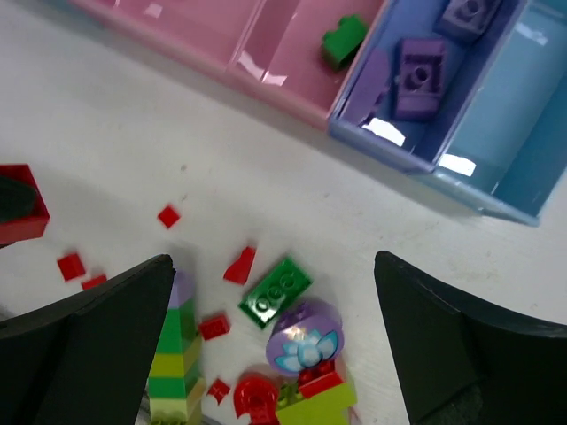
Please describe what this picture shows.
The picture shows colourful toy bricks and small red pieces scattered on a pale surface between two black gripper fingers, with pink, blue and light blue bins at the top, some of which hold green and purple bricks.
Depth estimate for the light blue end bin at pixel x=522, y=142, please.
28.0 centimetres
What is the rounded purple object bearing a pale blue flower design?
A purple toy piece, possibly a building block
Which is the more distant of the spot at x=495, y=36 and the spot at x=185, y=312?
the spot at x=185, y=312
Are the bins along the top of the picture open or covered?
The bins are open at the top, with no lids on them.
